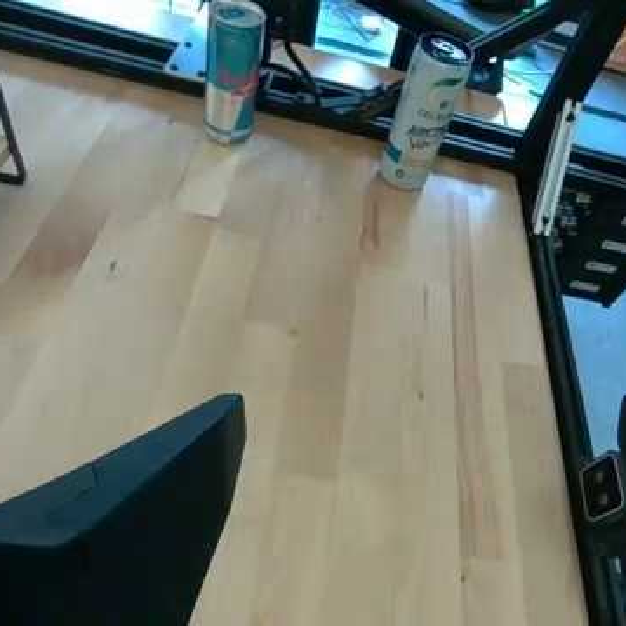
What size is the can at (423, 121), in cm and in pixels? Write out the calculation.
Real size ~ 16.0 cm
Endpoints: (404, 189), (449, 35)
Size in the image = sqrt((449 - 404)**2 + (189 - 35)**2) = 160 px
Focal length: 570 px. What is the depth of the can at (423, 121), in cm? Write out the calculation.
Depth = focal length * real size / size in the image = 570 * 16.0 / 160 = 57.0 cm
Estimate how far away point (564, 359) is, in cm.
53.6
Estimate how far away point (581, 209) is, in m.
0.735
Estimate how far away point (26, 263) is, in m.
0.461
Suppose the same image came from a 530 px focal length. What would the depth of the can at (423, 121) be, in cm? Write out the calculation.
Depth = focal length * real size / size in the image = 530 * 16.0 / 160 = 53.0 cm
